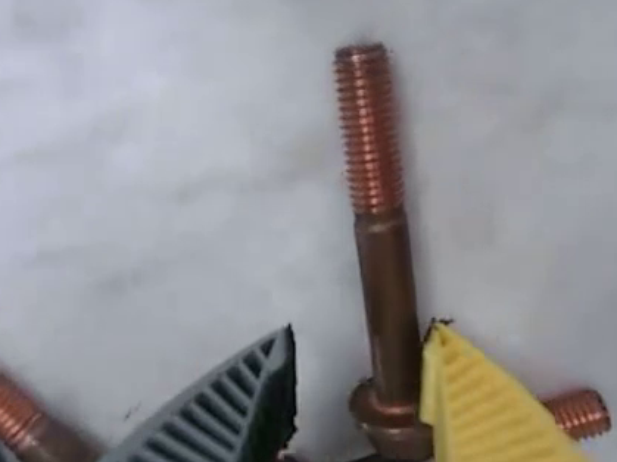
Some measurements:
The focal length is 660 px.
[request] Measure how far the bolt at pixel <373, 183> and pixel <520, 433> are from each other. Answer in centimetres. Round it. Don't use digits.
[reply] five centimetres
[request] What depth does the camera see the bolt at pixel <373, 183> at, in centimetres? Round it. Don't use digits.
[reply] twelve centimetres
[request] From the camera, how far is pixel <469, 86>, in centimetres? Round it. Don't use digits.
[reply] eleven centimetres
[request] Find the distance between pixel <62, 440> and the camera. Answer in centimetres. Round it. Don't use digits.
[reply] fourteen centimetres
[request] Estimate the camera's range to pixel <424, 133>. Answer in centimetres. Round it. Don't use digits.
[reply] twelve centimetres
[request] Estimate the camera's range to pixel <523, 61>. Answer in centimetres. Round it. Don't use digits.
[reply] eleven centimetres
